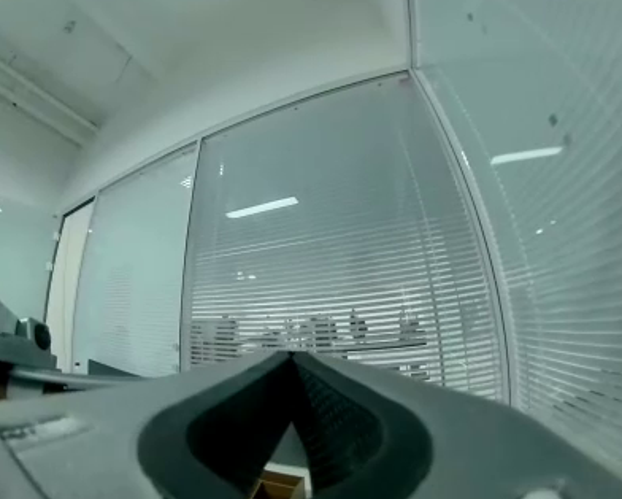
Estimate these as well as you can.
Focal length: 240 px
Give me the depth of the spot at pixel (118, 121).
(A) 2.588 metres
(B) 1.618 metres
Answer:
B
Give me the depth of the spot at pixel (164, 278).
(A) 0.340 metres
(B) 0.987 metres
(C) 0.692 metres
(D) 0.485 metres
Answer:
B
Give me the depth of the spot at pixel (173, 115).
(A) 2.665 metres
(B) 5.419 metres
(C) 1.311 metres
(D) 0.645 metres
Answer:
C
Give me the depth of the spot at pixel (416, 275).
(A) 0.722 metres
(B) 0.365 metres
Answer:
A
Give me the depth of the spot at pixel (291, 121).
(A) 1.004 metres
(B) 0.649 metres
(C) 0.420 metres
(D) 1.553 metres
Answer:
A
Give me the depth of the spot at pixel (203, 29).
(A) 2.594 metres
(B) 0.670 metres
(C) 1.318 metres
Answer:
C
